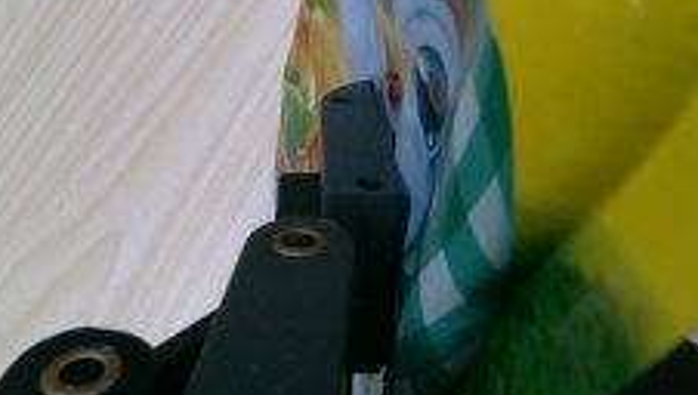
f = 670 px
The camera sees point (227, 325) at a depth of 6.6 cm.
Depth-wise, point (387, 239) exceeds point (545, 57) by 3.4 cm.
The direct distance between point (387, 239) and point (576, 393) works out to 3.6 cm.
Relative to the camera, point (495, 273) sits at a depth of 6.3 cm.
As the crow flies, point (227, 325) to point (545, 57) is 3.8 cm.
Of point (576, 393) and point (88, 239), the camera is farther from point (88, 239).
